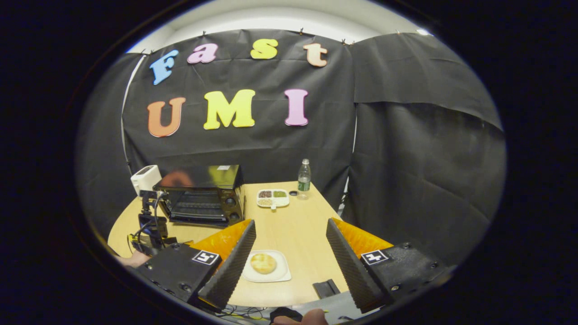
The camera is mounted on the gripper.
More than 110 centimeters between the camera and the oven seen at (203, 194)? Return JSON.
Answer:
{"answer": false}
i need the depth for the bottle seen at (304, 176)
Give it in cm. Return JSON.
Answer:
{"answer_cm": 65.9}
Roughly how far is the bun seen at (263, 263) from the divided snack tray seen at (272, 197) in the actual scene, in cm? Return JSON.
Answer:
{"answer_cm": 38.5}
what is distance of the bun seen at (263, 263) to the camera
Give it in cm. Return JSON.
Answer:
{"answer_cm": 30.4}
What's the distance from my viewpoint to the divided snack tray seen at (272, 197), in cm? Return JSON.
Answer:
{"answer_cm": 66.6}
